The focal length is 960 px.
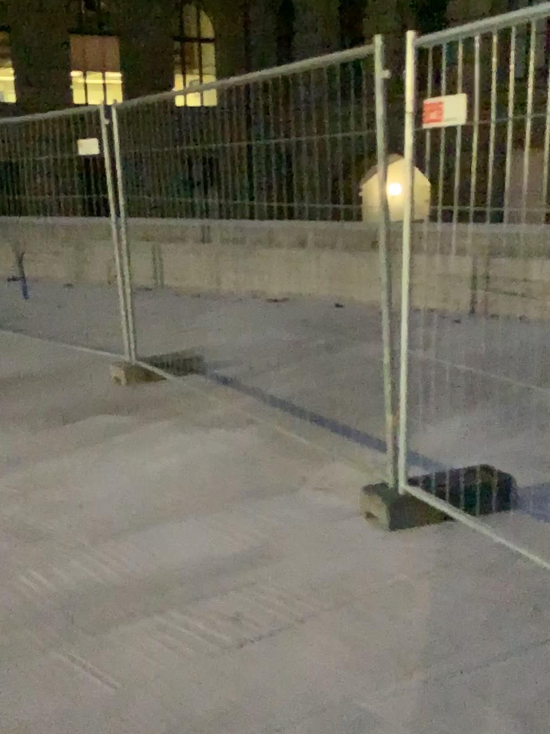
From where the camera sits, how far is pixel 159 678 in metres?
2.91

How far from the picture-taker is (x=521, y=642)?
3.04 meters

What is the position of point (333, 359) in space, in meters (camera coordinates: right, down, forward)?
(0.28, -0.04, 4.61)

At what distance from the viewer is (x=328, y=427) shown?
4.76m

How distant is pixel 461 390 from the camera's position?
3.68 meters

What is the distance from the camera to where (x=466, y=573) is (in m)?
3.60

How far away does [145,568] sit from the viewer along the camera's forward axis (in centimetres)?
375

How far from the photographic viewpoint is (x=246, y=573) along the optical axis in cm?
368

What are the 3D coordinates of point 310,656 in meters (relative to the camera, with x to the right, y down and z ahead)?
(0.11, 0.93, 3.03)

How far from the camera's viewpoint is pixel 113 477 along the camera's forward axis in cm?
480

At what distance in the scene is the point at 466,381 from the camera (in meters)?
3.64

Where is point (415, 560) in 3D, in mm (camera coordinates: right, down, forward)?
(555, 761, 3747)
